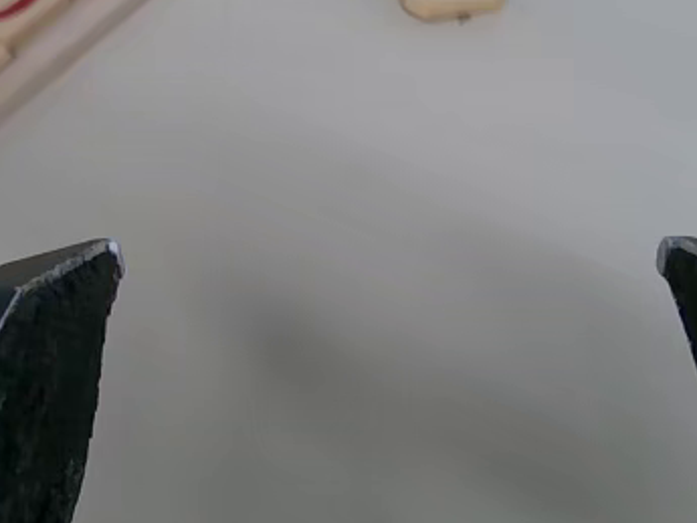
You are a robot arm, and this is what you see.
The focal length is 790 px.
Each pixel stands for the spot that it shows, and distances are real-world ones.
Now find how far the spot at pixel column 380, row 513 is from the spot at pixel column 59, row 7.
approximately 15.6 cm
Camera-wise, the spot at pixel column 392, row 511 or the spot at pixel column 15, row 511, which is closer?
the spot at pixel column 15, row 511
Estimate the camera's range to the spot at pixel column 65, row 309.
approximately 8.2 cm
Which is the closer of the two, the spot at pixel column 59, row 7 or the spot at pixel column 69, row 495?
the spot at pixel column 69, row 495
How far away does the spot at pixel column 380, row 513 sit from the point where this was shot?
approximately 12.5 cm
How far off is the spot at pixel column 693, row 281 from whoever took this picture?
approximately 9.6 cm
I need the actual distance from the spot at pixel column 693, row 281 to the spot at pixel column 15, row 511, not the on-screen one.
approximately 7.8 cm
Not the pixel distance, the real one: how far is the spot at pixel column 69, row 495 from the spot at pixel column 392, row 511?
approximately 5.8 cm
